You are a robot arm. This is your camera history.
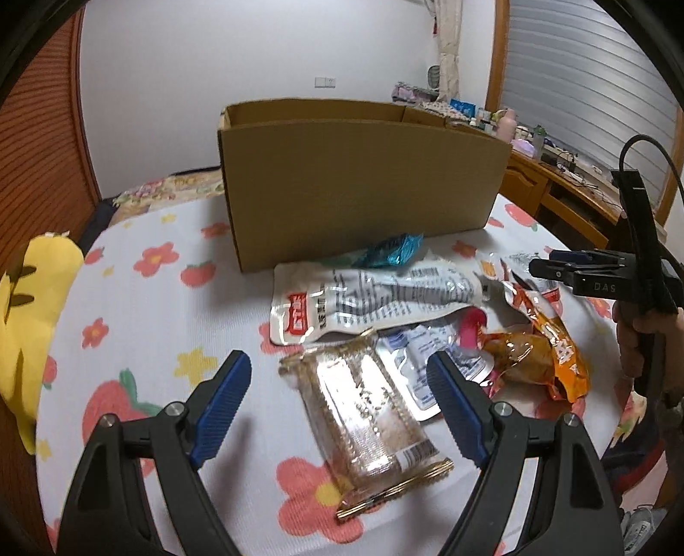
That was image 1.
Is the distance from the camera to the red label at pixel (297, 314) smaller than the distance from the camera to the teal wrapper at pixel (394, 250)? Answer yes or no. Yes.
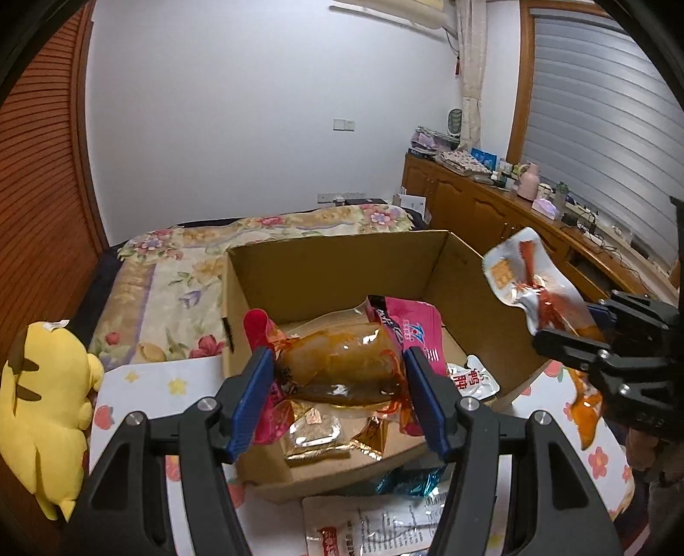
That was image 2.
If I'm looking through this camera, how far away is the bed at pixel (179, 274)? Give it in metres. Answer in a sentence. The distance from the camera to the bed at pixel (179, 274) comes out to 0.816 meters.
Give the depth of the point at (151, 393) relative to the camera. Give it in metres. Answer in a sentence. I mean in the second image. The point at (151, 393) lies at roughly 0.227 meters from the camera.
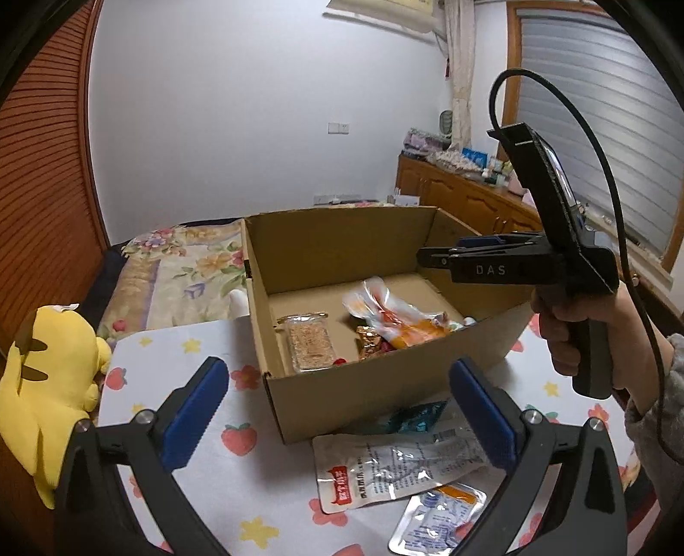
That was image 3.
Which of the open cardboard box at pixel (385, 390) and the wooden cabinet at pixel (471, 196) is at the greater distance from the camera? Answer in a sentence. Of the open cardboard box at pixel (385, 390) and the wooden cabinet at pixel (471, 196), the camera is farther from the wooden cabinet.
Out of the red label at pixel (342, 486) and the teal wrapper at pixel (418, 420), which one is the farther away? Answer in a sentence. Of the red label at pixel (342, 486) and the teal wrapper at pixel (418, 420), the more distant from the viewpoint is the teal wrapper.
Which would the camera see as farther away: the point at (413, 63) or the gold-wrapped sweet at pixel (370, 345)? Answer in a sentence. In this photo, of the point at (413, 63) and the gold-wrapped sweet at pixel (370, 345), the more distant one is the point at (413, 63).
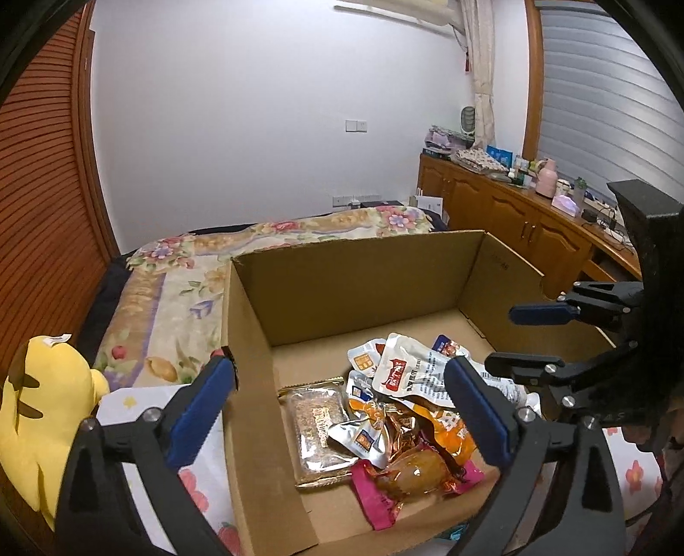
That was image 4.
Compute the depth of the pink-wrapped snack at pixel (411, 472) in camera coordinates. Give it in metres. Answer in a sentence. The pink-wrapped snack at pixel (411, 472) sits 0.151 meters from the camera.
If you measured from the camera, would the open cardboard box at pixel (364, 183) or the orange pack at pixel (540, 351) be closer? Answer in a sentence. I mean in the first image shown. Looking at the open cardboard box at pixel (364, 183) and the orange pack at pixel (540, 351), the camera sits closer to the orange pack.
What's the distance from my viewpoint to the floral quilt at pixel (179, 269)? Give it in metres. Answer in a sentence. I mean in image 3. The floral quilt at pixel (179, 269) has a depth from the camera of 0.834 meters.
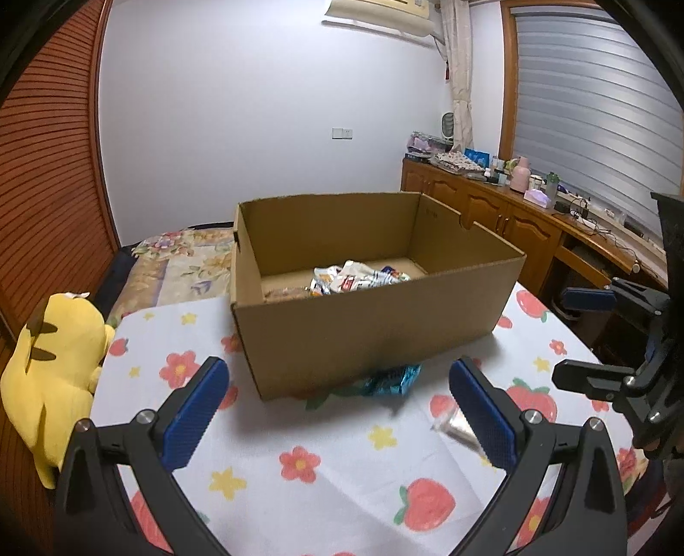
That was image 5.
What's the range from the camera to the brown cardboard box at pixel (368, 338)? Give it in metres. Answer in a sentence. The distance between the lens and the brown cardboard box at pixel (368, 338) is 0.216 meters.
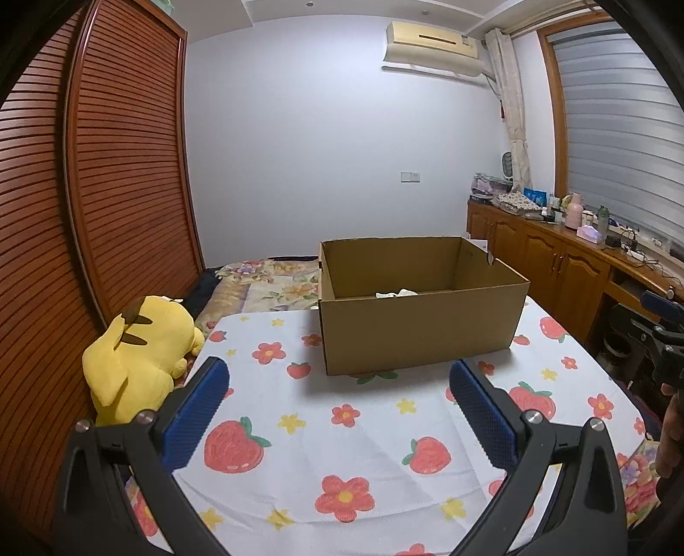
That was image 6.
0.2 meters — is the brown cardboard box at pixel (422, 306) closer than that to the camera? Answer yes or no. No.
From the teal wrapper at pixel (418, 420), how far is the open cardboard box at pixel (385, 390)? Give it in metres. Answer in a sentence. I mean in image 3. The teal wrapper at pixel (418, 420) and the open cardboard box at pixel (385, 390) sit about 0.063 meters from each other.
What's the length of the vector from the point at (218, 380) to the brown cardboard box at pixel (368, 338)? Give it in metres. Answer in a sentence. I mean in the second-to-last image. The distance of the point at (218, 380) from the brown cardboard box at pixel (368, 338) is about 0.142 meters.
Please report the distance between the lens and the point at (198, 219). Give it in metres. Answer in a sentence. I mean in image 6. From where the picture was taken, the point at (198, 219) is about 2.012 meters away.
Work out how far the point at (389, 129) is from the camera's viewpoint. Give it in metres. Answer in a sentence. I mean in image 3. The picture puts the point at (389, 129) at a depth of 1.935 meters.
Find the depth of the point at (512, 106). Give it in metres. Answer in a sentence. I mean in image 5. From where the picture was taken, the point at (512, 106) is about 1.319 meters away.
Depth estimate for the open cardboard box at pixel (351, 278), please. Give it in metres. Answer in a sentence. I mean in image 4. The open cardboard box at pixel (351, 278) has a depth from the camera of 0.273 meters.
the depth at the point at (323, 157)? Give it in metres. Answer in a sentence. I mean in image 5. In camera coordinates, the point at (323, 157) has a depth of 1.920 meters.
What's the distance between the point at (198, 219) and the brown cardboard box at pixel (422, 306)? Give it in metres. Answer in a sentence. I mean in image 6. The estimated distance from the brown cardboard box at pixel (422, 306) to the point at (198, 219) is 2.232 meters.
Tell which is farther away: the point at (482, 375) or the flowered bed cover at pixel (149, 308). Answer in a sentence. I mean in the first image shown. Checking the point at (482, 375) against the flowered bed cover at pixel (149, 308), the farther from the camera turns out to be the flowered bed cover at pixel (149, 308).
